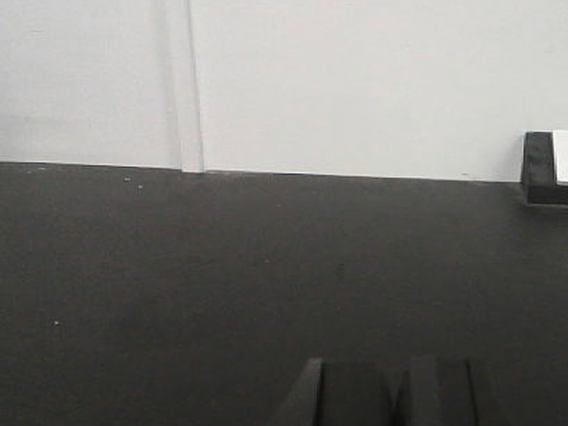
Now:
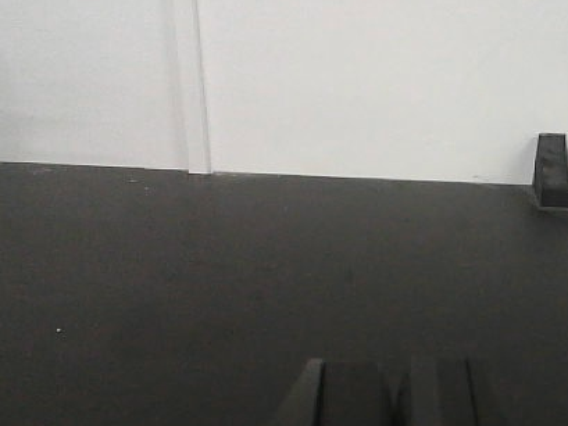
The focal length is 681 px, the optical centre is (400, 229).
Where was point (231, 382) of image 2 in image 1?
[226, 372]
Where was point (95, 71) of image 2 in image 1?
[88, 71]
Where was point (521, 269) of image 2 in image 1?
[508, 264]
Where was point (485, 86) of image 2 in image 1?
[473, 86]
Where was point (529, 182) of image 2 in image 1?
[517, 179]
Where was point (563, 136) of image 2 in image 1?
[549, 135]
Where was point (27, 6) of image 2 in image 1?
[20, 6]
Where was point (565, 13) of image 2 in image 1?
[551, 14]
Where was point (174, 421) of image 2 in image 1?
[171, 409]
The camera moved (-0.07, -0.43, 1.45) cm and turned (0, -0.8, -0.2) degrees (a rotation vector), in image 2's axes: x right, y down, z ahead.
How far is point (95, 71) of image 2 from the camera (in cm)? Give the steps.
Same point in image 1: (88, 71)
Lens distortion: small
Without the rotation = (88, 71) rotated by (0, 0.8, 0.2) degrees = (100, 71)
Parallax in x = 100 - 95 = 5 px, too small to triangulate
Depth: about 82.3 cm
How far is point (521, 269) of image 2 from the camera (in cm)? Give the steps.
Same point in image 1: (508, 264)
Lens distortion: small
Without the rotation = (508, 264) rotated by (0, 0.8, 0.2) degrees = (518, 264)
Parallax in y = 264 - 269 = -5 px, too small to triangulate
Depth: about 61.5 cm
